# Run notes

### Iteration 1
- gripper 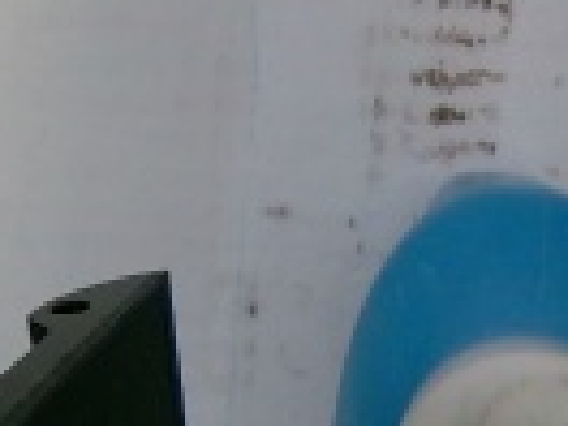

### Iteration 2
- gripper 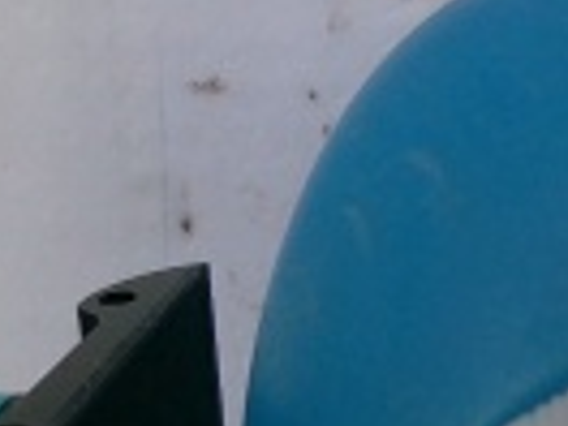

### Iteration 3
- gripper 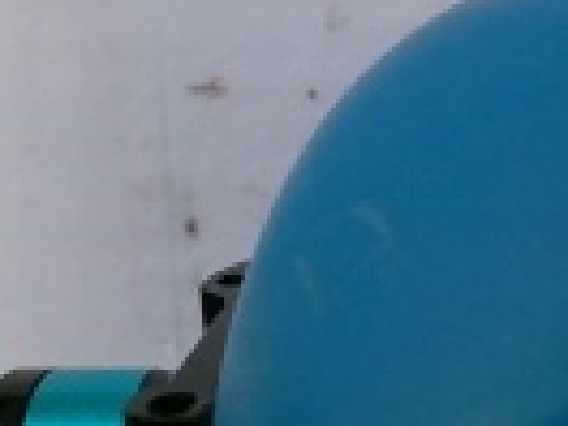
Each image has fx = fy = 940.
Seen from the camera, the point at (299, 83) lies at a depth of 21.4 centimetres.
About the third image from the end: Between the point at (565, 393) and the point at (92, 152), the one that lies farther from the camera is the point at (92, 152).
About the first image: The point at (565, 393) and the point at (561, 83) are 20.4 centimetres apart.
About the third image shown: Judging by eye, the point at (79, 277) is 23.2 centimetres from the camera.
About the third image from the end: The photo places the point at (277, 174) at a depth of 30.0 centimetres.
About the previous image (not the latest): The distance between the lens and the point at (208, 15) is 21.6 centimetres.
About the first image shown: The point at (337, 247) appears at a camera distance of 29.7 centimetres.
